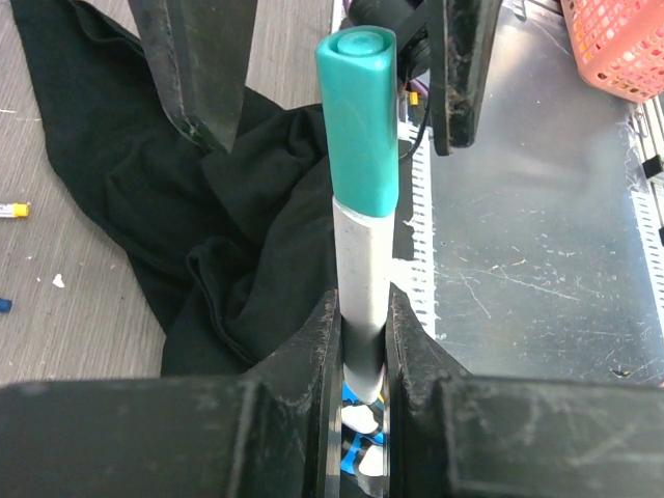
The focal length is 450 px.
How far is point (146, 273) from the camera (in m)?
0.348
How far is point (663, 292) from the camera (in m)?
0.594
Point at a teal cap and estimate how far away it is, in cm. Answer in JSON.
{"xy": [358, 51], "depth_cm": 6.3}
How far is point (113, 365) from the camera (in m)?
0.327
